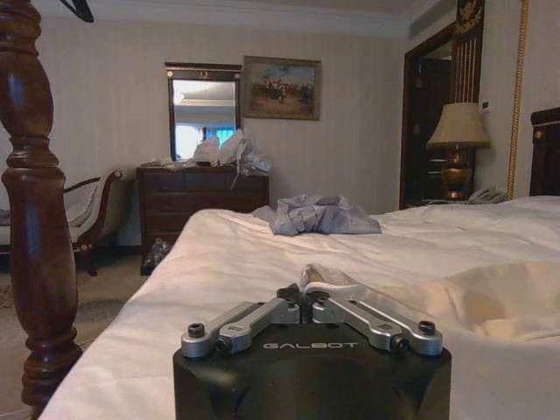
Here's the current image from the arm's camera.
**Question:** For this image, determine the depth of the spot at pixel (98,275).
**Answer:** Relative to the camera, the spot at pixel (98,275) sits at a depth of 273.1 cm.

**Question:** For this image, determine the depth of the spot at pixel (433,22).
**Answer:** Relative to the camera, the spot at pixel (433,22) sits at a depth of 312.8 cm.

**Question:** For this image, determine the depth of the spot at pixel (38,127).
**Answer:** Relative to the camera, the spot at pixel (38,127) sits at a depth of 57.3 cm.

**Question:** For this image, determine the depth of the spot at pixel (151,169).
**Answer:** Relative to the camera, the spot at pixel (151,169) sits at a depth of 288.0 cm.

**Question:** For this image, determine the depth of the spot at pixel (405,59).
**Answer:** Relative to the camera, the spot at pixel (405,59) sits at a depth of 355.0 cm.

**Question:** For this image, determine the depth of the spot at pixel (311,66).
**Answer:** Relative to the camera, the spot at pixel (311,66) sits at a depth of 346.5 cm.

